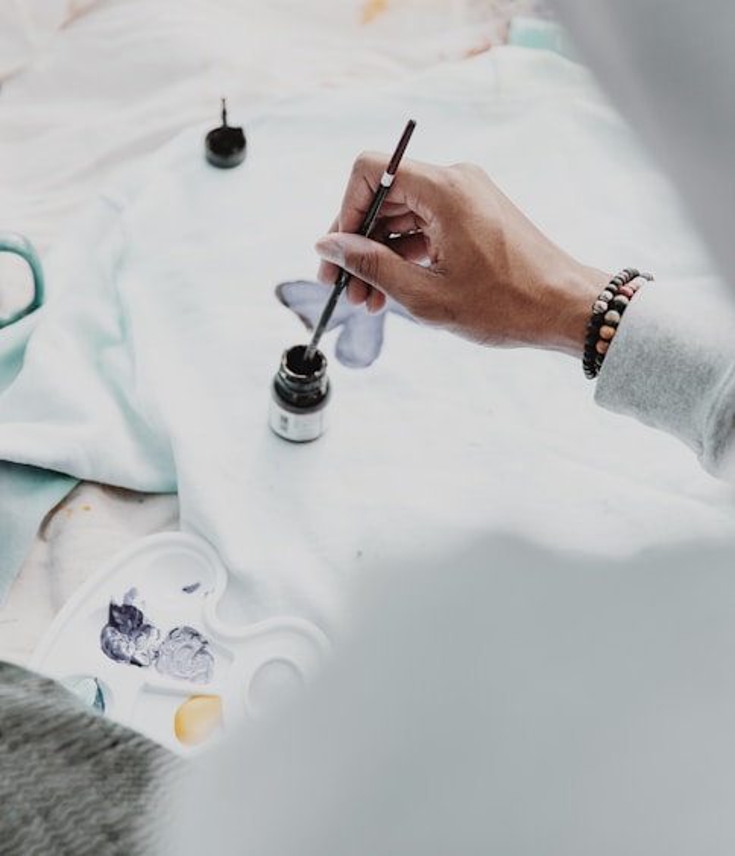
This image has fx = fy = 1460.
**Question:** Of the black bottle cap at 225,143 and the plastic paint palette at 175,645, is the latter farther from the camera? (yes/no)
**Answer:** no

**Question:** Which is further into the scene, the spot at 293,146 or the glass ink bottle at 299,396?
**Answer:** The spot at 293,146, by depth.

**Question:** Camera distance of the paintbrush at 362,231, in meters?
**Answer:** The paintbrush at 362,231 sits about 0.827 meters away.

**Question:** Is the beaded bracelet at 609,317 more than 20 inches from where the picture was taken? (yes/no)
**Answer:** yes

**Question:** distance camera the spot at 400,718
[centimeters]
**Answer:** 44.0 centimeters from the camera.

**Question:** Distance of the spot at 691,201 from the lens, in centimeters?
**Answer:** The spot at 691,201 sits about 42.9 centimeters away.

